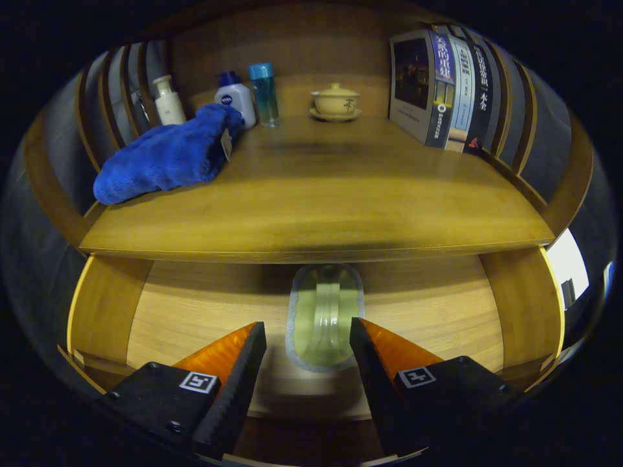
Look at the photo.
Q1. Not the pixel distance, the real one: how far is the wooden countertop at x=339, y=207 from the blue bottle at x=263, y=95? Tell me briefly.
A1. Just about 31.0 cm.

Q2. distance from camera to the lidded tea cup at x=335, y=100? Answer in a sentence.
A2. The depth is 28.2 cm.

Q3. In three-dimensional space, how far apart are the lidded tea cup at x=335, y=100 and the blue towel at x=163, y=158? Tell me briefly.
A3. approx 28.6 cm

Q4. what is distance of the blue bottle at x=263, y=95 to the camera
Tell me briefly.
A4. 27.9 cm.

